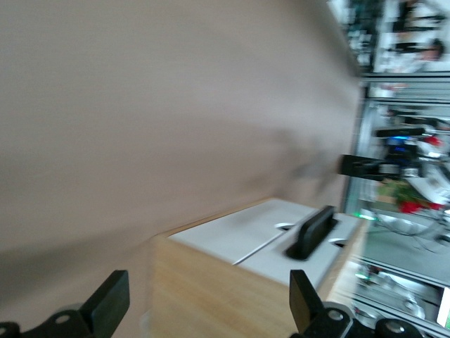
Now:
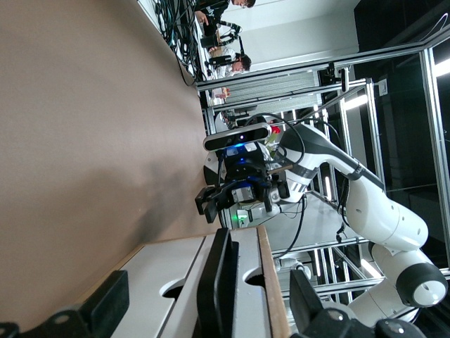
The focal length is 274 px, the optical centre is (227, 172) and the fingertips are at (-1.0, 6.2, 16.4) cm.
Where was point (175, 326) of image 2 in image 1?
[279, 242]
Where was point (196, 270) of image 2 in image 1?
[302, 222]
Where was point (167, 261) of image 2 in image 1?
[285, 212]
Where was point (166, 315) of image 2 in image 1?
[276, 236]
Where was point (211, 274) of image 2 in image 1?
[311, 221]
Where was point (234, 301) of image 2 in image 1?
[317, 246]
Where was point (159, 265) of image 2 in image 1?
[280, 213]
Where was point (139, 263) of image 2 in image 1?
[267, 206]
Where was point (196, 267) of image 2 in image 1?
[302, 221]
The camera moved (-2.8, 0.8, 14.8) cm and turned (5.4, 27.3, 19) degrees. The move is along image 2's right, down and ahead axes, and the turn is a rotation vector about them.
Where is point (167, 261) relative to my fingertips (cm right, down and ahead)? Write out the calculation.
Same point in image 1: (285, 212)
Lens distortion: small
Without the rotation = (285, 212) rotated by (-5.4, -27.3, -19) degrees = (169, 239)
Disparity in y = 239 - 261 = -22 px
Pixels from centre = 239 - 172 = 67 px
Depth = (focal length * move down - pixels from centre * move ahead) / disparity = (274 * 0.8 - 67 * 14.8) / (-22) = (219.2 - 991.6) / (-22) = -772.4 / (-22) = 35.1 cm
Right of the camera = (x - centre x) * depth / focal length = (167 - 227) * 35.1 / 274 = -7.7 cm
Down from the camera = (y - centre y) * depth / focal length = (261 - 172) * 35.1 / 274 = 11.4 cm
Offset = (right, down, depth) - fingertips = (-7.7, 11.4, 35.1) - (-1.0, 6.2, 16.4) = (-6.7, 5.2, 18.7) cm
Would closing now pinch that exact spot? no
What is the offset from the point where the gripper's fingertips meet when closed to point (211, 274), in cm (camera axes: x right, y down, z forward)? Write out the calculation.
Same point in image 1: (311, 221)
Lens distortion: small
Without the rotation = (311, 221) rotated by (-5.4, -27.3, -19) degrees = (195, 237)
Disparity in y = 237 - 274 = -37 px
Pixels from centre = 237 - 172 = 65 px
Depth = (focal length * move down - pixels from centre * move ahead) / disparity = (274 * 0.8 - 65 * 14.8) / (-37) = (219.2 - 962) / (-37) = -742.8 / (-37) = 20.1 cm
Right of the camera = (x - centre x) * depth / focal length = (211 - 227) * 20.1 / 274 = -1.2 cm
Down from the camera = (y - centre y) * depth / focal length = (274 - 172) * 20.1 / 274 = 7.5 cm
Offset = (right, down, depth) - fingertips = (-1.2, 7.5, 20.1) - (-1.0, 6.2, 16.4) = (-0.2, 1.3, 3.7) cm
Would closing now pinch that exact spot? no
